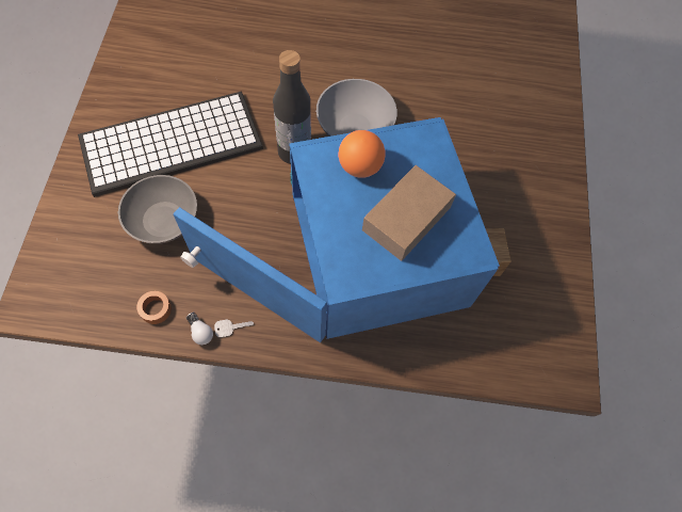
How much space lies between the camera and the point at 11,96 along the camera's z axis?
2.119 m

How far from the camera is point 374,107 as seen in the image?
1086 millimetres

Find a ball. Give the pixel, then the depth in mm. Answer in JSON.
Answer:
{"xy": [361, 154], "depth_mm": 801}

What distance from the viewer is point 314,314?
80.1cm

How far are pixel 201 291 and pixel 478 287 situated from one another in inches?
17.03

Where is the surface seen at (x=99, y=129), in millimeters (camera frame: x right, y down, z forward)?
(-429, -225, 1042)

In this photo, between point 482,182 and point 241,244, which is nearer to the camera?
point 241,244

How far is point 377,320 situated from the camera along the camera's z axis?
890 mm

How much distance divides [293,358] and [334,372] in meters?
0.066

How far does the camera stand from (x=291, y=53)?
851mm

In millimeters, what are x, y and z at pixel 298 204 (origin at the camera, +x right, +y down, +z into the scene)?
(-72, -88, 1003)

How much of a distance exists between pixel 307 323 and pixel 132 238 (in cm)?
34.1

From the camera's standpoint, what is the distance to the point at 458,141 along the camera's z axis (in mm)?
1081

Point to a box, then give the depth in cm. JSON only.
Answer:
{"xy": [408, 212], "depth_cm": 79.1}

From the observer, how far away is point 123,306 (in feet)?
3.026

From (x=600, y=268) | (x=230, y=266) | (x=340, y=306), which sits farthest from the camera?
(x=600, y=268)

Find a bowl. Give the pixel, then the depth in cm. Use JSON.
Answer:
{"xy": [355, 107], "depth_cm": 109.4}

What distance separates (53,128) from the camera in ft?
6.789

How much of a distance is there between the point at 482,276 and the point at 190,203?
1.610 ft

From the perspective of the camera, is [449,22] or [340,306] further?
[449,22]
